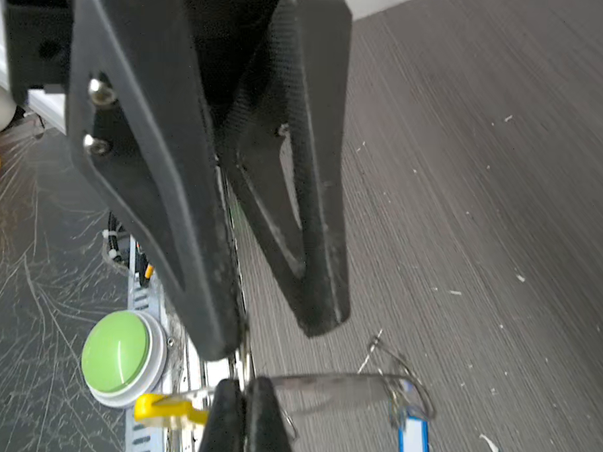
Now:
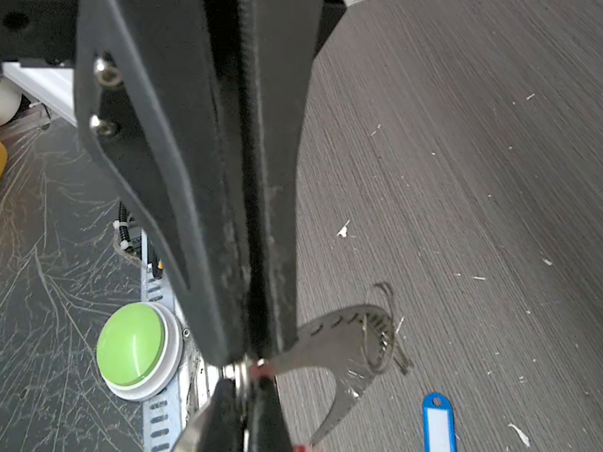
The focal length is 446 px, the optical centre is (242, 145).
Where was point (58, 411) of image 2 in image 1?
[42, 417]
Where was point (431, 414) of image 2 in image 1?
[406, 424]
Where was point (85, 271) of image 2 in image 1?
[73, 279]
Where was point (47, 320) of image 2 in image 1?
[33, 327]
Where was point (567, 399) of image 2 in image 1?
[536, 411]
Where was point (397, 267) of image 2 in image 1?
[377, 281]
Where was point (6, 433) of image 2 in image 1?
out of view
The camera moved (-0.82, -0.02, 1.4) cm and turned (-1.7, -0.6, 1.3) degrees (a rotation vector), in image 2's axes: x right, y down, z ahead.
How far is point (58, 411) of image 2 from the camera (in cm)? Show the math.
Match in image 1: (42, 417)
Lens distortion: small, but non-square pixels can throw off triangulation
Depth by eye ≈ 45.1 cm
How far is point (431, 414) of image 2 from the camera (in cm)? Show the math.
Match in image 1: (406, 424)
Lens distortion: small, but non-square pixels can throw off triangulation
Depth by eye ≈ 35.3 cm
